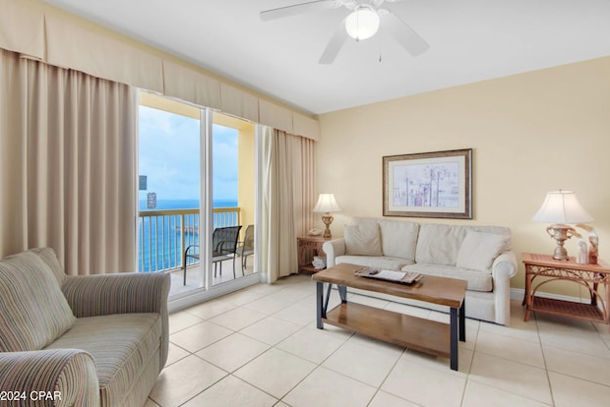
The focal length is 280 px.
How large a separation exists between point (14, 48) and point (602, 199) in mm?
5022

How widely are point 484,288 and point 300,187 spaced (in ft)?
8.90

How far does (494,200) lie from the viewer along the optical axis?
10.8 feet

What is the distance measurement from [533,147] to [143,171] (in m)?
4.20

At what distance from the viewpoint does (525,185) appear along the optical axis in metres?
3.11

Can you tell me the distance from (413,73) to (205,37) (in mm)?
2220

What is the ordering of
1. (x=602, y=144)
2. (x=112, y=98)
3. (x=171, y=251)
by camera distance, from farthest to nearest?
(x=171, y=251) > (x=602, y=144) > (x=112, y=98)

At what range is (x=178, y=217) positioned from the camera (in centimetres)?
400

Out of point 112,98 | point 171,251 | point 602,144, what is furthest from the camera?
point 171,251

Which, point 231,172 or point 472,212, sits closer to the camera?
point 472,212

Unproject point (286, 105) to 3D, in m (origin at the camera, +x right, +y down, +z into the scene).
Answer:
(-0.28, -1.48, 4.18)

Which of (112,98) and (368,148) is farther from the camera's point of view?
(368,148)

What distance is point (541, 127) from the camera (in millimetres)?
3027

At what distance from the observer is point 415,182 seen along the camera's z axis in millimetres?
3760

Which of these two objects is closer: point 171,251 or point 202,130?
point 202,130

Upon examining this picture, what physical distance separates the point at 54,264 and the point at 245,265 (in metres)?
2.72

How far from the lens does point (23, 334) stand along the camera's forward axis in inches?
48.7

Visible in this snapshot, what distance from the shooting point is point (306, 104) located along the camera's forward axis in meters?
4.21

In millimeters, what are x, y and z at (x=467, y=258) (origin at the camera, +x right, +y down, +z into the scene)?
(1742, 584, 2953)

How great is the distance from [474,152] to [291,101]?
8.33 ft

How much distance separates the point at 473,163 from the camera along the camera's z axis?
11.1ft

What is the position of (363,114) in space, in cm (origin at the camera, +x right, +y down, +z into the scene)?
(89, -136, 422)

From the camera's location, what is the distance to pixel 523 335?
2.35 m
